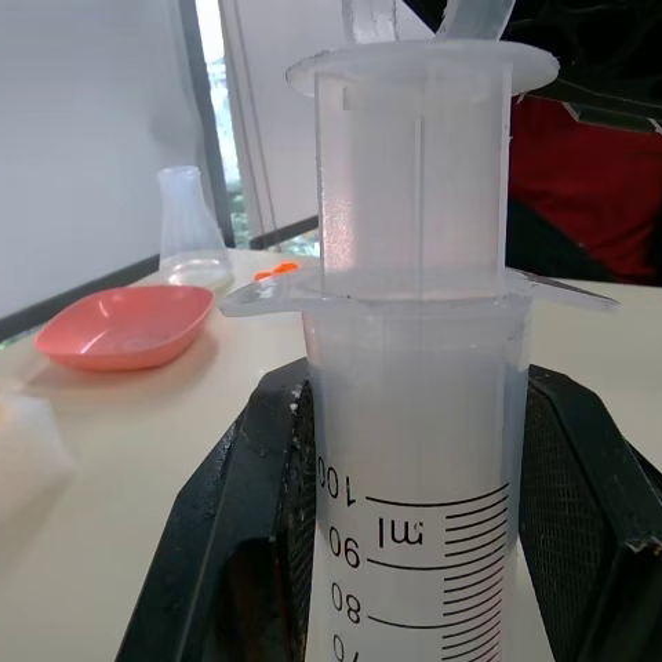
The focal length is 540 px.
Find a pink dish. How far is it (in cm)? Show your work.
Location: (124, 327)
Opposite edges: (39, 334), (202, 324)
Span in pixels = sqrt((202 - 39)^2 + (334 - 324)^2) = 163 px
Real span ≈ 14.6 cm
Distance = focal length * real span / span in pixels = 540 * 14.6 / 163 = 48.4 cm
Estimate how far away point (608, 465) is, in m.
0.065
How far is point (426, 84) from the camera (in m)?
0.070
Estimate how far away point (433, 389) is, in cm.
7.4
